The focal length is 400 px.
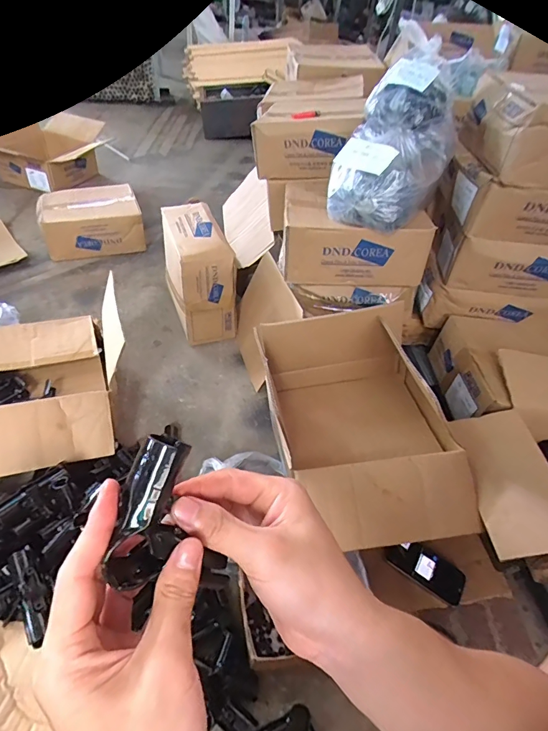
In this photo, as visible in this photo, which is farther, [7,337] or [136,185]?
[136,185]

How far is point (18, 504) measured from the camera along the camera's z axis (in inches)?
24.99

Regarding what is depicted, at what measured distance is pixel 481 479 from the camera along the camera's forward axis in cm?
69.0

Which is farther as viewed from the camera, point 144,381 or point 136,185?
point 136,185

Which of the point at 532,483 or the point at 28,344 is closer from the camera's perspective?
the point at 532,483

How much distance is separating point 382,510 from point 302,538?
0.482 m

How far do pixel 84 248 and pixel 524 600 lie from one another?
158.3 cm

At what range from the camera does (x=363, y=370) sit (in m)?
0.908

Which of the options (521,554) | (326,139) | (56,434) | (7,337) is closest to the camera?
(521,554)

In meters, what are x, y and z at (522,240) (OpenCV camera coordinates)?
(0.543, -0.273, 0.877)

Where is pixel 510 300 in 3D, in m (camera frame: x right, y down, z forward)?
(0.558, -0.153, 0.945)

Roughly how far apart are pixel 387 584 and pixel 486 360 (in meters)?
0.507

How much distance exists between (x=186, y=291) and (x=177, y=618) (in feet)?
2.987

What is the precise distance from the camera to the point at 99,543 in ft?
0.698

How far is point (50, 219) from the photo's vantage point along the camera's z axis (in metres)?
1.369

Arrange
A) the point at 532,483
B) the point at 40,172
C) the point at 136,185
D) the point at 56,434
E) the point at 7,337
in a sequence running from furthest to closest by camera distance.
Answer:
the point at 136,185
the point at 40,172
the point at 7,337
the point at 56,434
the point at 532,483

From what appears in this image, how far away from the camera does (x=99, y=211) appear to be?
1452mm

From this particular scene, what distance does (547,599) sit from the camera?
29.22 inches

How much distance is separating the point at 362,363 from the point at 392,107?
1.802 feet

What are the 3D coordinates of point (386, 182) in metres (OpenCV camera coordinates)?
(0.224, -0.364, 0.799)

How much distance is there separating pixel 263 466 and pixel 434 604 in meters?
0.395

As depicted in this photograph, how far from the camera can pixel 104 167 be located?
87.51 inches

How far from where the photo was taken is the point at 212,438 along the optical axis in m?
0.935
